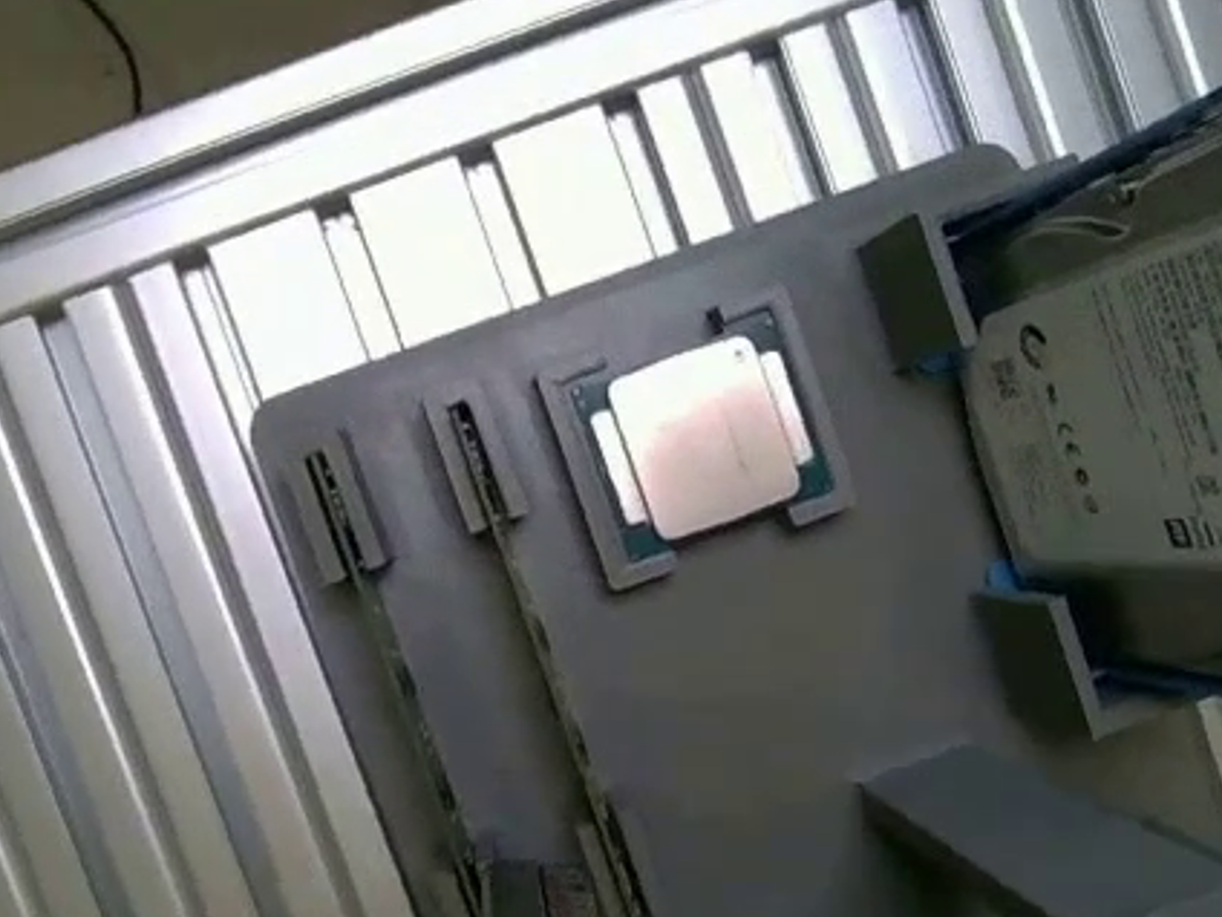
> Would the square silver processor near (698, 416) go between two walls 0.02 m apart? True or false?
False.
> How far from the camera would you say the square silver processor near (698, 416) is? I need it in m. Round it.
0.28 m.
